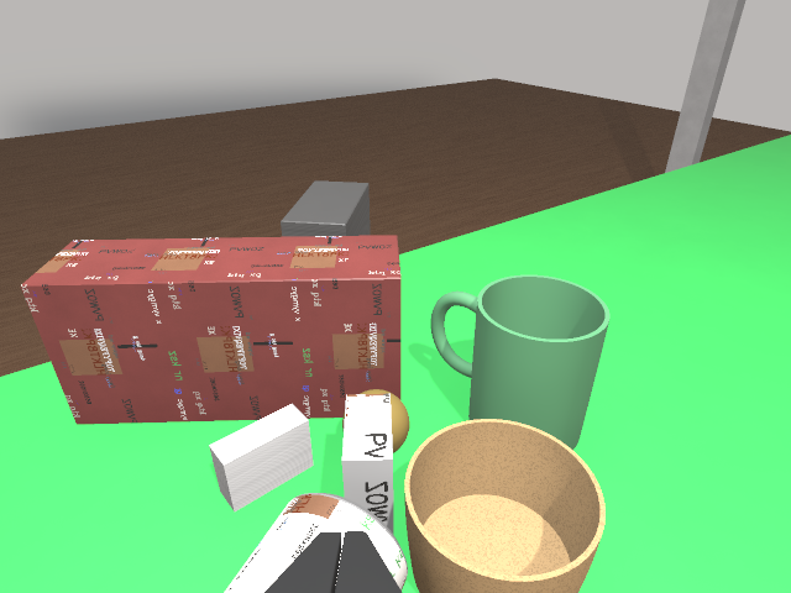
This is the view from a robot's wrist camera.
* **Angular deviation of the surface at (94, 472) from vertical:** 90 degrees
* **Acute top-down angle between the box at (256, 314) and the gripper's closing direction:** 1 degree
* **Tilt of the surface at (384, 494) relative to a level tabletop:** 90 degrees
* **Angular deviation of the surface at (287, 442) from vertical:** 0 degrees
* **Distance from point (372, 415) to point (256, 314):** 0.103 m
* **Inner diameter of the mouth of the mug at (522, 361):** 0.073 m
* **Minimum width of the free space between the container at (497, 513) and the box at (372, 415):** 0.006 m
